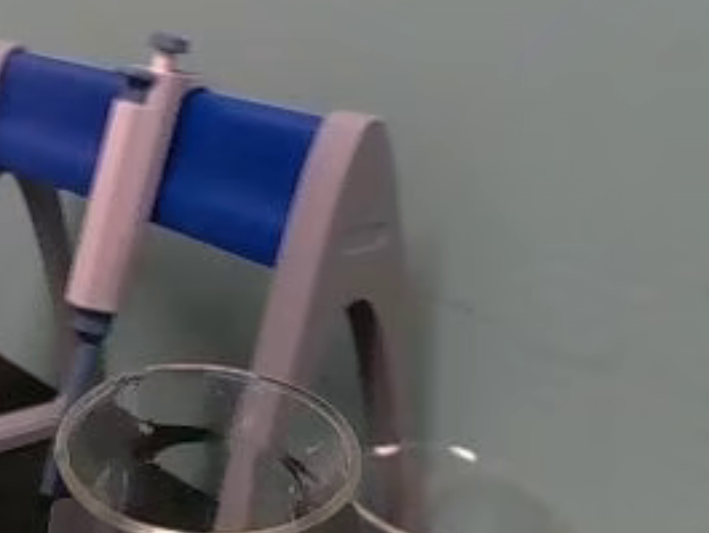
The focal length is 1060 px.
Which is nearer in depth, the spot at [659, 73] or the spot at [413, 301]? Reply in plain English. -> Of the spot at [659, 73] and the spot at [413, 301], the shallower in depth is the spot at [659, 73].
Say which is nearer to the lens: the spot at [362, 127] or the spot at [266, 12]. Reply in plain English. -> Comparing the spot at [362, 127] with the spot at [266, 12], the nearer to the camera is the spot at [362, 127].
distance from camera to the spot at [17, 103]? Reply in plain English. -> The spot at [17, 103] lies at roughly 23.1 inches from the camera.
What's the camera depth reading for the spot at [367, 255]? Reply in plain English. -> Judging by eye, the spot at [367, 255] is 18.1 inches from the camera.
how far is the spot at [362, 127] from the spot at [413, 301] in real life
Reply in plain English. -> Measured in 3D, the distance from the spot at [413, 301] to the spot at [362, 127] is 5.5 inches.
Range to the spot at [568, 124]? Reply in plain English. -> The camera sees the spot at [568, 124] at a depth of 18.9 inches.
